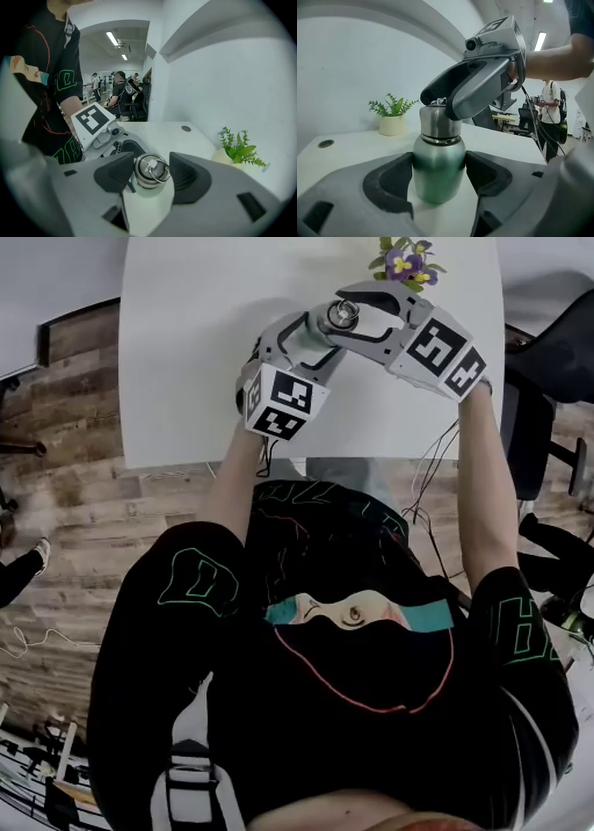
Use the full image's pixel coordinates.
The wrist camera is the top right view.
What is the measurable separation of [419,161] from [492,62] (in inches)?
5.12

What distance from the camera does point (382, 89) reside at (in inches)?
12.42

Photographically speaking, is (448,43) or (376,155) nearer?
(376,155)

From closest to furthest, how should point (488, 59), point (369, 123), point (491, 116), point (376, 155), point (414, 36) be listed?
point (488, 59) < point (376, 155) < point (369, 123) < point (414, 36) < point (491, 116)

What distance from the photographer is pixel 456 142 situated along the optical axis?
7.8cm

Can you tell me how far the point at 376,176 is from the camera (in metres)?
0.037

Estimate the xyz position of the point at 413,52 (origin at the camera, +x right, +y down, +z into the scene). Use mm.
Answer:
(-189, -397, 387)

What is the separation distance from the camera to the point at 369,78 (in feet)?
0.847

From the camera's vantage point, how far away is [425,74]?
48.8 centimetres

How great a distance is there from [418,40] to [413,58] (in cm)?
14.6

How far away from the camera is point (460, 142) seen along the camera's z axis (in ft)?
0.267

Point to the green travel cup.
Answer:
[437,157]

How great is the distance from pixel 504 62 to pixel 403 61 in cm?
48.7

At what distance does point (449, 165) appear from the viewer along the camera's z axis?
2.83 inches

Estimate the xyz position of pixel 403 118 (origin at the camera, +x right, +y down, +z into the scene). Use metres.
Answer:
(-0.179, 0.003, 0.331)

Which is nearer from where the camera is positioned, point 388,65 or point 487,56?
point 487,56

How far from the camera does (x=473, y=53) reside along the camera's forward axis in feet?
0.360

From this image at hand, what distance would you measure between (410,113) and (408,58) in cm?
32.9
